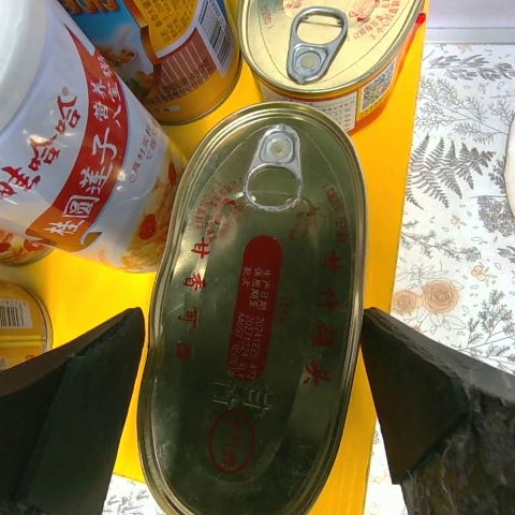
Input: Is the x-value of the lid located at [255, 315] larger than that of the tall can located at [33, 144] in the image?
Output: Yes
Input: If a cursor that belongs on the lid sat on the tall can located at [33, 144] instead, which way would it be off, left or right?
Output: Left
Input: If a sonar at the camera pinged, whose echo would come back last, the tall can located at [33, 144] or the small can located at [332, 58]?
Output: The small can
